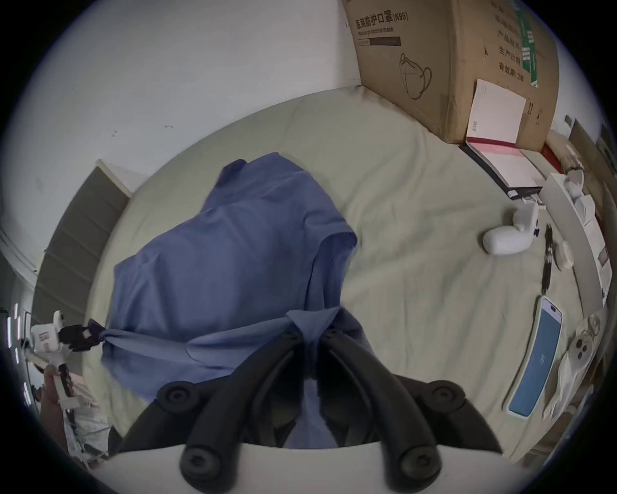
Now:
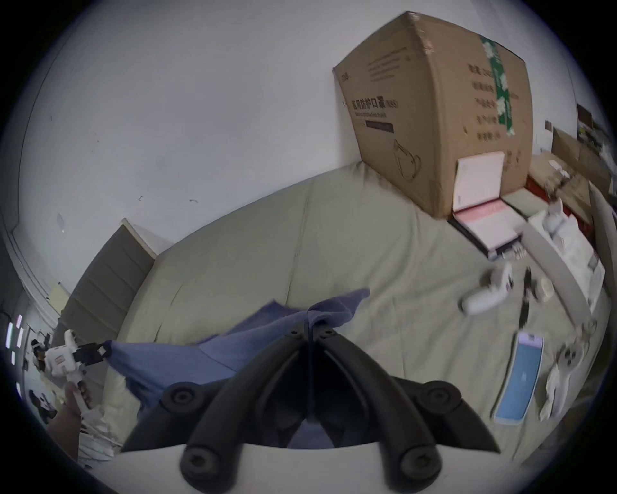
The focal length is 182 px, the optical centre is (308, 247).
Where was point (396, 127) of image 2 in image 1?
[404, 40]
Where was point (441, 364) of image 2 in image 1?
[458, 321]
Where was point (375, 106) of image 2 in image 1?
[381, 22]
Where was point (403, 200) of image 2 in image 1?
[407, 118]
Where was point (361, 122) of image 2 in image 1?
[364, 42]
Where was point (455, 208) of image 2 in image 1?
[469, 135]
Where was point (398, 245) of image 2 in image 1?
[400, 156]
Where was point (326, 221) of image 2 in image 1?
[311, 130]
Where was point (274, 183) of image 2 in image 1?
[258, 102]
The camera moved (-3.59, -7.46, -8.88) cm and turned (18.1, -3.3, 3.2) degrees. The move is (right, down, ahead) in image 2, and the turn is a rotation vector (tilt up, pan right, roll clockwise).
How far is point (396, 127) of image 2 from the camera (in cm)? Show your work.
Same point in image 1: (404, 40)
Lens distortion: too large to triangulate
Depth ≈ 40.7 cm
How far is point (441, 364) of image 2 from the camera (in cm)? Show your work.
Same point in image 1: (458, 321)
Lens distortion: too large to triangulate
Depth ≈ 18.7 cm
